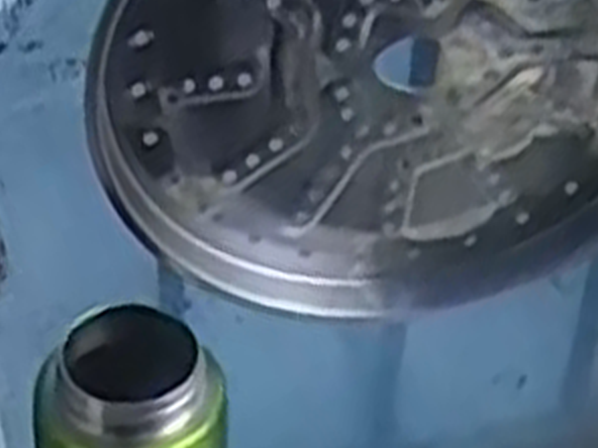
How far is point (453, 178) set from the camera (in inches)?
22.96

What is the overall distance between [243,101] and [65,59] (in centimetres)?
6.7

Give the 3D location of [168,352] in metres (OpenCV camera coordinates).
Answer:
(-0.050, 0.049, 0.566)

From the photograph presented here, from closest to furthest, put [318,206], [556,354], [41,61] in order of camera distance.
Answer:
[41,61], [318,206], [556,354]

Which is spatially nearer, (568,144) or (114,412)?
(114,412)

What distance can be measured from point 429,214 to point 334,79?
0.087 m

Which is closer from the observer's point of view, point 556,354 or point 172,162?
point 172,162

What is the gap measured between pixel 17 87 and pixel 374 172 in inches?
5.62

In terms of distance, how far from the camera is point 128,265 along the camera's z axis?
61.8 cm

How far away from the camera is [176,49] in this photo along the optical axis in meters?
0.530

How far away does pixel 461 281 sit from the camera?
24.25 inches

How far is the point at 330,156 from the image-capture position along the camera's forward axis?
0.562m

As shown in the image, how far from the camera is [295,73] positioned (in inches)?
20.97

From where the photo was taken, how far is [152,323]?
0.565 metres

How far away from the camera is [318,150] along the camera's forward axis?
56.0 cm

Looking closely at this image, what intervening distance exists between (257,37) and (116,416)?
14.4 centimetres

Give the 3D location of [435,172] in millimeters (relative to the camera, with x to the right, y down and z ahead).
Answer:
(53, -20, 579)

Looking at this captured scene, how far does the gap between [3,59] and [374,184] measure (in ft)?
0.508

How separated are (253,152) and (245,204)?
2.6 cm

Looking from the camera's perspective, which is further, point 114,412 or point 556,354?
point 556,354

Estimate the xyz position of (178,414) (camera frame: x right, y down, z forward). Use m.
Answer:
(-0.043, 0.067, 0.530)

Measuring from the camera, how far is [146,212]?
57.0 centimetres

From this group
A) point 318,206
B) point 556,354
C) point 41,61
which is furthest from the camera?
point 556,354
